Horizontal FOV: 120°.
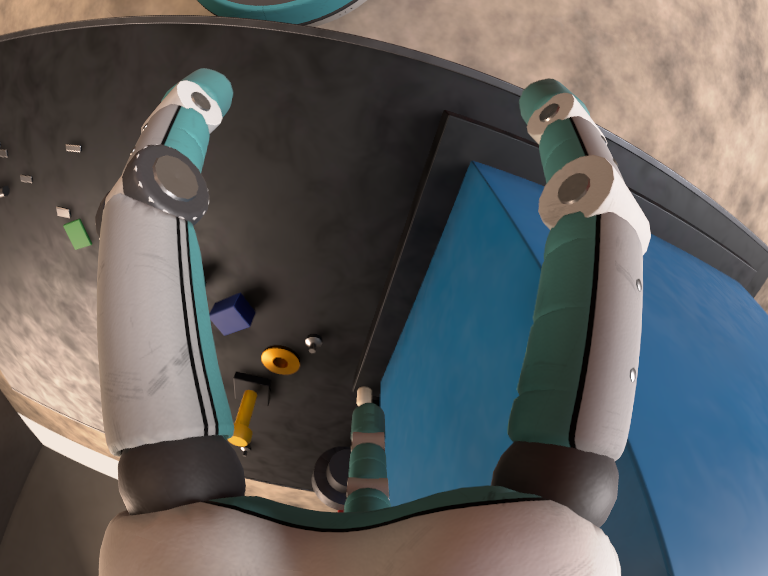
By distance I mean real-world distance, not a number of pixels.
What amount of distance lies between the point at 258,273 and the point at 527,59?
104.1 cm

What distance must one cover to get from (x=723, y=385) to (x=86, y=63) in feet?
2.359

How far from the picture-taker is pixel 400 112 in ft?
1.220

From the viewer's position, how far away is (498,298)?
25.0cm

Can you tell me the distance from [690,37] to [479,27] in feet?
2.829

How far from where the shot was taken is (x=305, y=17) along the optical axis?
0.721 metres

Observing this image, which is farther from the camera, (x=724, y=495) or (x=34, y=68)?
(x=34, y=68)

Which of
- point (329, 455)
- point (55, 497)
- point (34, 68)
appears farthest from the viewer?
point (55, 497)

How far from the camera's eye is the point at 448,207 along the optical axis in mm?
404

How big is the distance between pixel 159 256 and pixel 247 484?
11.485 ft

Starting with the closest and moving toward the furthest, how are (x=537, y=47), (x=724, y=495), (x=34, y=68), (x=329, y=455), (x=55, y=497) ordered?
(x=724, y=495)
(x=34, y=68)
(x=329, y=455)
(x=537, y=47)
(x=55, y=497)

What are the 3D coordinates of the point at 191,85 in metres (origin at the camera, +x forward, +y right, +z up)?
(0.075, -0.049, 0.052)

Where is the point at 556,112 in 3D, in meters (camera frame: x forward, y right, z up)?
(0.077, 0.043, 0.043)

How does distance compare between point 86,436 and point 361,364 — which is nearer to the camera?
point 361,364

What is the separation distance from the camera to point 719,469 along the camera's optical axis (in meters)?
0.103

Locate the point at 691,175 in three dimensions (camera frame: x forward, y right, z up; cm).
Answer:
(111.8, 130.5, 47.7)

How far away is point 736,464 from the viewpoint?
0.349 feet

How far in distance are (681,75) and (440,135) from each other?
1.337m

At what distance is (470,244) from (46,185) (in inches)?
25.21

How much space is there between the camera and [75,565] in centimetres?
222.6

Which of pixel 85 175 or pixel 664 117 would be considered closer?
pixel 85 175

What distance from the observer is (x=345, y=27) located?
2.958ft

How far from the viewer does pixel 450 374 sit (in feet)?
1.002
